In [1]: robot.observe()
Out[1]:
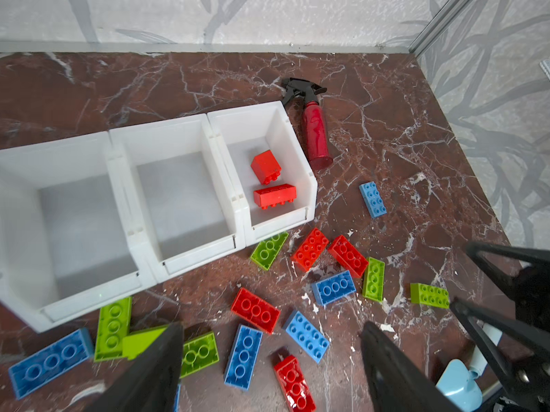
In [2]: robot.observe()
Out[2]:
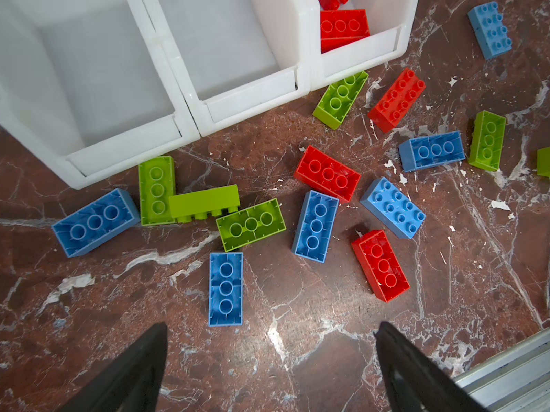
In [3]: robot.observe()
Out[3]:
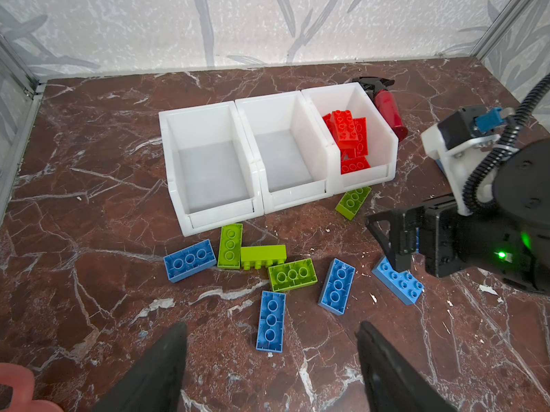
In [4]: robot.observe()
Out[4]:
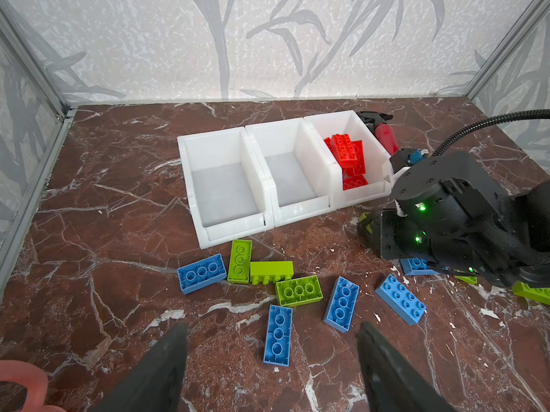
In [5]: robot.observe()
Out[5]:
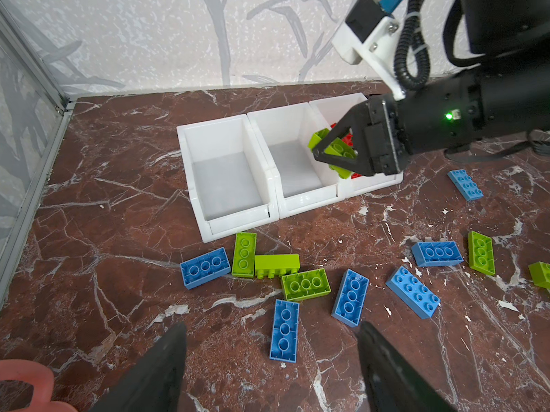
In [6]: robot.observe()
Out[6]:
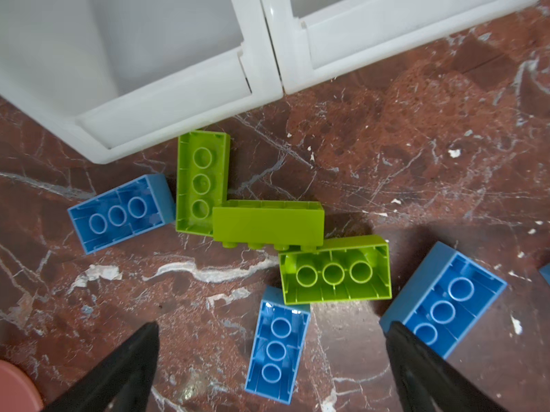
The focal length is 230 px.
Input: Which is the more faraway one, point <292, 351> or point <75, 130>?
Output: point <292, 351>
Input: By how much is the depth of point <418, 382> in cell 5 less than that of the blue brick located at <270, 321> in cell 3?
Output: 9.3 in
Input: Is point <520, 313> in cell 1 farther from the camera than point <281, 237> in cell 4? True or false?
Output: false
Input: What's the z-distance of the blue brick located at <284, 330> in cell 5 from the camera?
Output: approximately 11.7 in
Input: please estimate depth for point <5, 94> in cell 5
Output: approximately 16.6 in
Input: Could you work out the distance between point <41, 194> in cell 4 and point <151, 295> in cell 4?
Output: approximately 10.8 in
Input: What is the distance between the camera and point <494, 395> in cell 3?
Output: approximately 11.9 in
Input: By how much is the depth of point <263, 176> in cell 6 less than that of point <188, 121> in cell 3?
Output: 8.7 in
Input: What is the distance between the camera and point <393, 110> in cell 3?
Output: approximately 18.4 in
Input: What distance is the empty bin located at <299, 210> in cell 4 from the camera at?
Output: approximately 15.3 in
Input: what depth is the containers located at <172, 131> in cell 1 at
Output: approximately 12.3 in
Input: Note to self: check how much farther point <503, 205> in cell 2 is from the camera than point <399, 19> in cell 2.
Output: approximately 2.1 in
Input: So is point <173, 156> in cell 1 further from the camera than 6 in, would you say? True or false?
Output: true
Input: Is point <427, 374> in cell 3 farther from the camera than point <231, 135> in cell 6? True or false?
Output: true
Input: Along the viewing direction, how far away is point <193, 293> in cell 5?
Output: approximately 12.9 in
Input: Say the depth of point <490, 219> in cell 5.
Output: approximately 17.1 in
